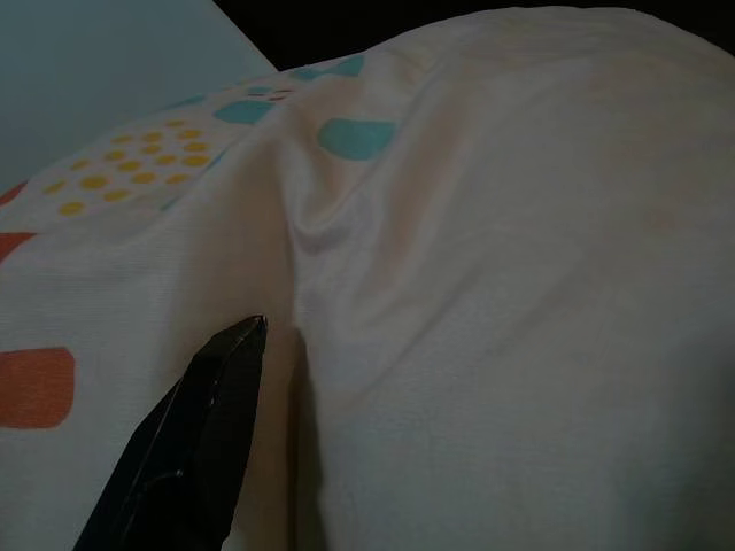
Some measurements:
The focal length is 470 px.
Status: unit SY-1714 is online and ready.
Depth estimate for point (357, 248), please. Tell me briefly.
Looks like 11.9 centimetres.

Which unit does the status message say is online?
SY-1714

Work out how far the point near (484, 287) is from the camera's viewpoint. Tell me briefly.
9.5 centimetres, roughly.

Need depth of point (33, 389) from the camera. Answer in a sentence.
It's roughly 10.8 centimetres from the lens.

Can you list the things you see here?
I see white fabric with colorful printed shapes, a black gripper finger, and a plain pale bluish surface in the corner.

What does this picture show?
It is a dim close-up of puffy, creased white fabric with colorful printed shapes, with a dark gripper finger in front of it.

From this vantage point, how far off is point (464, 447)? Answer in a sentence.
It's about 8.1 centimetres away.

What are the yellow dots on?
On the white fabric

